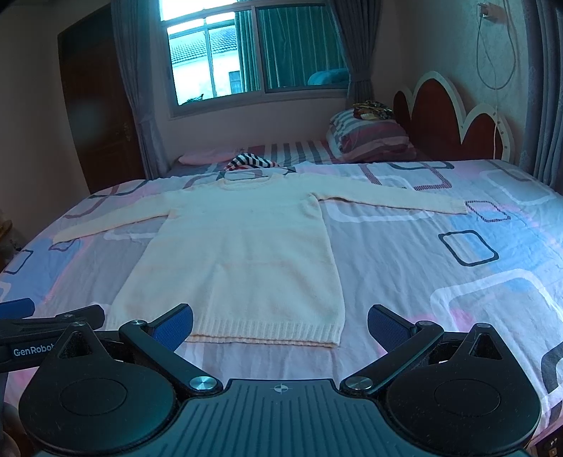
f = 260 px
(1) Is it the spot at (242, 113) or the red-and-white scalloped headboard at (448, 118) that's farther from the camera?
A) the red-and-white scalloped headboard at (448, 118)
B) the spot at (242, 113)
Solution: B
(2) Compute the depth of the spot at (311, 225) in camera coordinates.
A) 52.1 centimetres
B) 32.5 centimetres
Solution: A
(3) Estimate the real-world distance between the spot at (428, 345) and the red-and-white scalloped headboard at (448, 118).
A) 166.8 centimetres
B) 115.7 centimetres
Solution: A
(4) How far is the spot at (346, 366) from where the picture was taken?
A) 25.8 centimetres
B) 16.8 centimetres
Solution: A
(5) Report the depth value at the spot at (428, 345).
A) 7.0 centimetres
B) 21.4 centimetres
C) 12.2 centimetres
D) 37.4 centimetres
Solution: A
